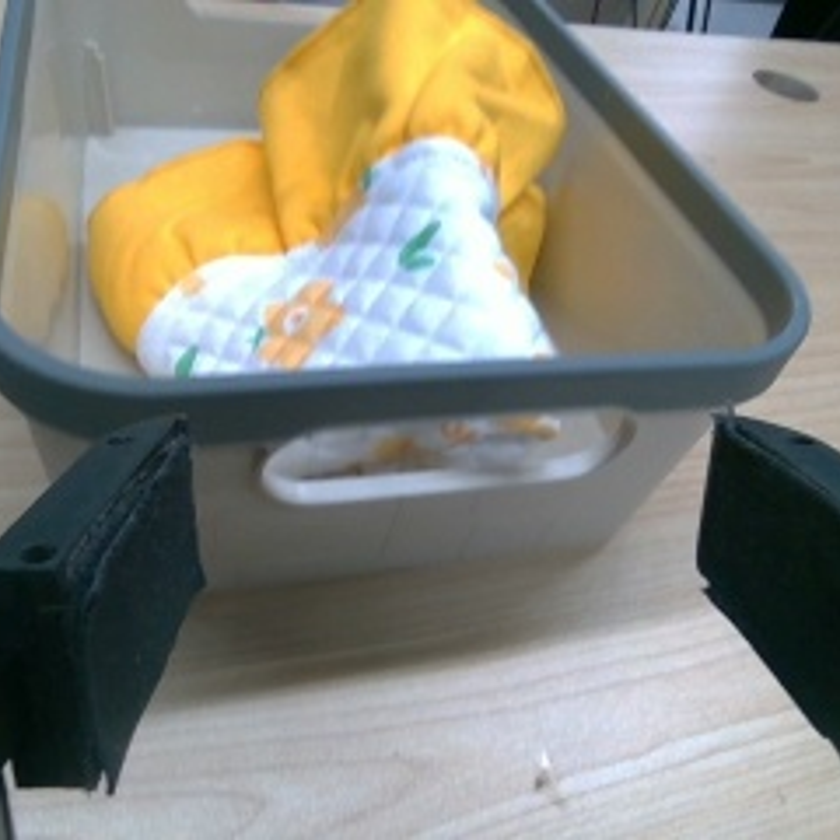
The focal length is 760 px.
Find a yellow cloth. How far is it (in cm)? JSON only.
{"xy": [414, 68], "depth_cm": 22.0}
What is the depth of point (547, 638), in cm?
21.7
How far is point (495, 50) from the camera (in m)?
0.244
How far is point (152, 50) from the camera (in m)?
0.331
